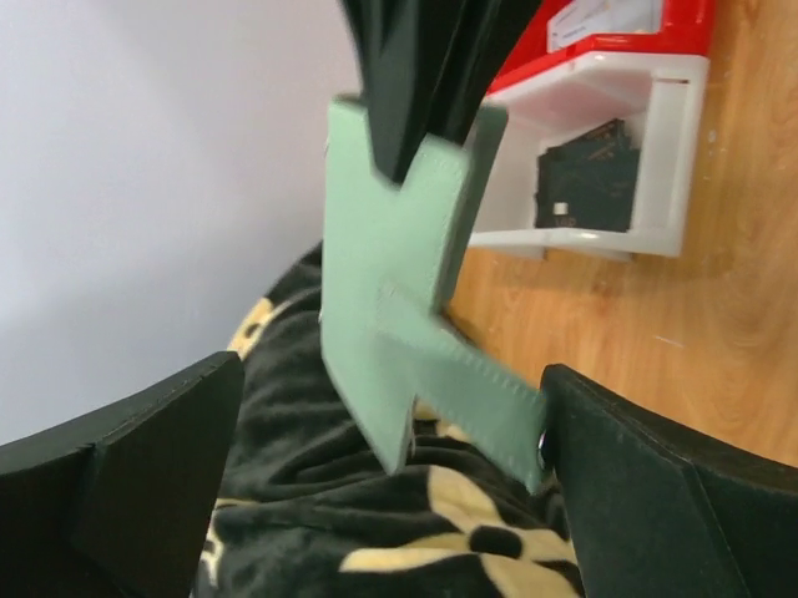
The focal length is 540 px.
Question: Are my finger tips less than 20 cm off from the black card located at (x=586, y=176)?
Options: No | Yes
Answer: No

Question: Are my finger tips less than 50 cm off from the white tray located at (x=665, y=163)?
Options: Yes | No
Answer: Yes

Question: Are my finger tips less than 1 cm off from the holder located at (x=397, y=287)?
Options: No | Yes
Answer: No

